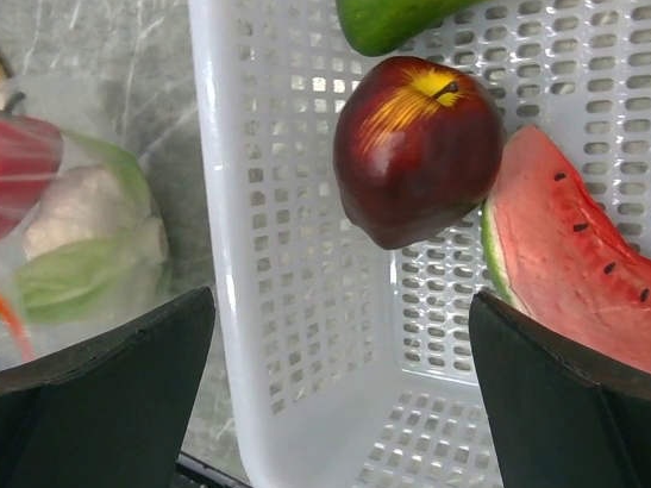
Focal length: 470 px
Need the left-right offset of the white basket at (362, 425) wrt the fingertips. Right: 1.0cm
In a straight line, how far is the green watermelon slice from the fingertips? 11.6cm
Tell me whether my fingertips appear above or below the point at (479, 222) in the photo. Below
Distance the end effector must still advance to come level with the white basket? 0.6cm
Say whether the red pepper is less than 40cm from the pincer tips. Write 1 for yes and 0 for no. 1
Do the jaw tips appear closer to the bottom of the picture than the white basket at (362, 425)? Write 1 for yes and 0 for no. 0
